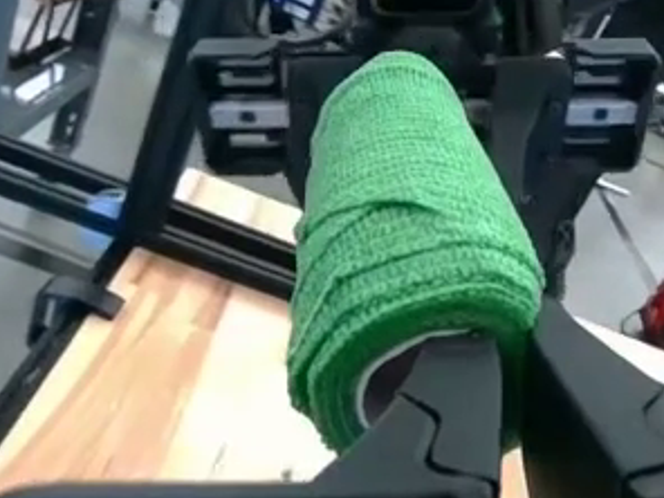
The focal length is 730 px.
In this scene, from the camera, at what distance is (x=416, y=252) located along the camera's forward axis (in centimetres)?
10.0

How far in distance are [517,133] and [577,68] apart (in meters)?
0.070

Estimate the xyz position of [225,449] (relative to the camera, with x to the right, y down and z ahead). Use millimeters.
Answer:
(-74, 143, 542)

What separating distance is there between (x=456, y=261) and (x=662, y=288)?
2822 mm

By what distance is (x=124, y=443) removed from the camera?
515 mm

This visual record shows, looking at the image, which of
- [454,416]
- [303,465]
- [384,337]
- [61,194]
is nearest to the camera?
[454,416]

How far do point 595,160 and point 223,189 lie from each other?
56.7 centimetres

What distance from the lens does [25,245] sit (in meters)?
1.736

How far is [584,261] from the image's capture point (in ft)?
10.027

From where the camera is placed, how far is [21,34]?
1573 mm

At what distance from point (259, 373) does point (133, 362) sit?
0.328 feet

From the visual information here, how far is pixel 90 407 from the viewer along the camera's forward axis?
530 millimetres

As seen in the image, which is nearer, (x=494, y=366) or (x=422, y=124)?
(x=494, y=366)

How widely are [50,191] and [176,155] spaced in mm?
123

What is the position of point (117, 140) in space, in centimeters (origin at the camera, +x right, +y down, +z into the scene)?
(-62.9, -32.7, 225.9)

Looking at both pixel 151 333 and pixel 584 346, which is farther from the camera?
pixel 151 333

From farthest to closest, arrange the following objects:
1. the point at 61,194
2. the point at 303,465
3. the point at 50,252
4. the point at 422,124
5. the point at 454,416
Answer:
the point at 50,252, the point at 61,194, the point at 303,465, the point at 422,124, the point at 454,416

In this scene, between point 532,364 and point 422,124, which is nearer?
point 532,364

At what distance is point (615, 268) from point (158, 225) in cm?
283.6

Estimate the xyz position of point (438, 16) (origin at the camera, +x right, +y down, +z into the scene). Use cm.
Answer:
(3.9, -8.5, 26.1)

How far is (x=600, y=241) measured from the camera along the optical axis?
3316 millimetres

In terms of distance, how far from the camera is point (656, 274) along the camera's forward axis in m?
3.187

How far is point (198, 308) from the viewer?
0.659m
